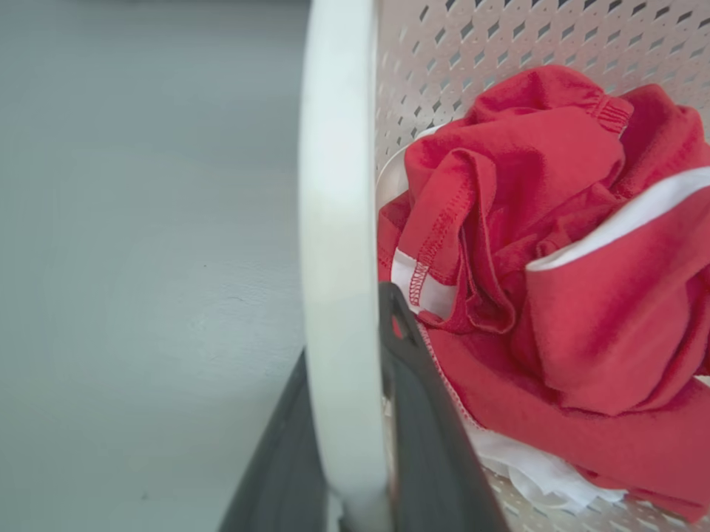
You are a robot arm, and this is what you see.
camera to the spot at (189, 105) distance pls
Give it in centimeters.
25.3 centimeters
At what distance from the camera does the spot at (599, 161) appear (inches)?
6.1 inches
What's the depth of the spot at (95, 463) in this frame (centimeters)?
20.9 centimeters
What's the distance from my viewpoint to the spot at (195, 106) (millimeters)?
253 millimeters
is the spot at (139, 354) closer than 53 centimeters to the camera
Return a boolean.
true
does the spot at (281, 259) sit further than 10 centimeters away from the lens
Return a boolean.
true
